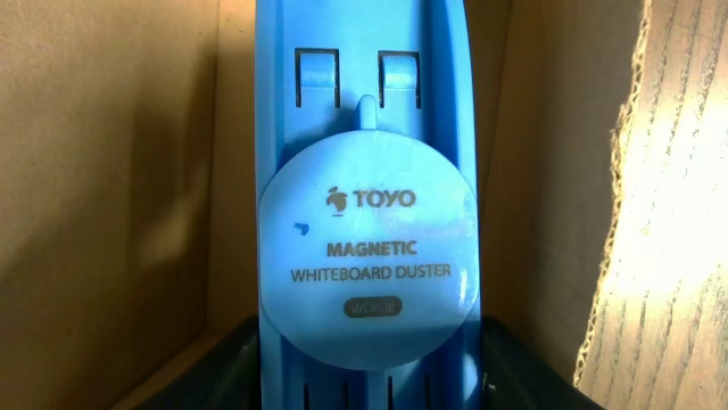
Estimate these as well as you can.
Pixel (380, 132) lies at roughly 0.07 metres from the camera.
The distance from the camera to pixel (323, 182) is 0.07 metres.
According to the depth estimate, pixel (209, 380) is 0.06 metres from the camera.
